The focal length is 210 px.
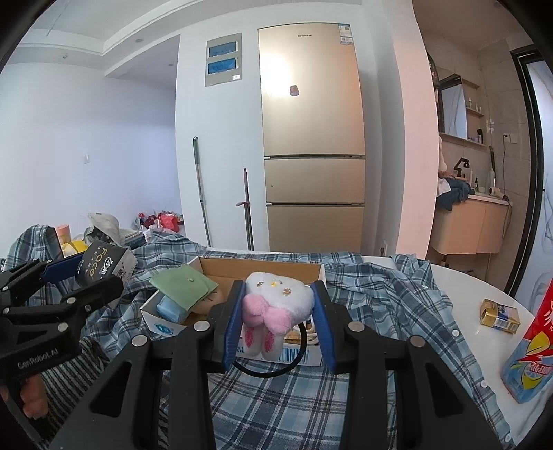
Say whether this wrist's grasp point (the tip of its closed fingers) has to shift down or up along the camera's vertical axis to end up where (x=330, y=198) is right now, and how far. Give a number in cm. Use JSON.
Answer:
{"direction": "up", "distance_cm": 20.5}

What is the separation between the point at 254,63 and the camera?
4.254 ft

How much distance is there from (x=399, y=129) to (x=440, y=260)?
119.8cm

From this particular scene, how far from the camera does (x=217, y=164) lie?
1.63 meters

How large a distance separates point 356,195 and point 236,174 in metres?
0.99

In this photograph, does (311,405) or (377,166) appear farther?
(377,166)

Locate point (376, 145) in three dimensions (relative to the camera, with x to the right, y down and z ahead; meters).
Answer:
(0.753, -0.643, 1.374)

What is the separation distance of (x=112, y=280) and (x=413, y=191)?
1.30 m

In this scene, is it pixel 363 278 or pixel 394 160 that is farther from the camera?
pixel 394 160

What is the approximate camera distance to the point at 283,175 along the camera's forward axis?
42.01 inches

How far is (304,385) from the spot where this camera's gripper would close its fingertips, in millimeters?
140

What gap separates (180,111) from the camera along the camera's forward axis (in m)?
1.53

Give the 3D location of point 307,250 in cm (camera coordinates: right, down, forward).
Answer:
(17.4, 10.5, 117.1)

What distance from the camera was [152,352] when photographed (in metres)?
0.06

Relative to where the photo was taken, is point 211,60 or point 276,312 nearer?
point 276,312

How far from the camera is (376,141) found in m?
1.36

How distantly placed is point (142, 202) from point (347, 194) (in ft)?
9.43

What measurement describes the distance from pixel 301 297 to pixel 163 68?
330.2cm

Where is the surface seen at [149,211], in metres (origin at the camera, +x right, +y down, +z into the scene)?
(-1.929, -0.303, 2.843)

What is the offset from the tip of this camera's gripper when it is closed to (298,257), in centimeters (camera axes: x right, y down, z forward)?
(5.0, 2.2, 34.8)

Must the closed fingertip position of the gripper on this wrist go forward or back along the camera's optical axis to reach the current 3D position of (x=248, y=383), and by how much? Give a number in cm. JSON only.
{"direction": "forward", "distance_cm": 5.5}

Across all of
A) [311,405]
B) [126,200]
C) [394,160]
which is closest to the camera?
[311,405]

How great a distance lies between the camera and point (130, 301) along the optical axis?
300 mm

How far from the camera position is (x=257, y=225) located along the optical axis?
5.698 ft

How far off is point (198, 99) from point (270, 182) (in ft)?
3.72

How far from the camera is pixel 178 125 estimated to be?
1.57 meters

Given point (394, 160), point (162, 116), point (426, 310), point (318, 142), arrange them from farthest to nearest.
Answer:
point (162, 116), point (394, 160), point (318, 142), point (426, 310)
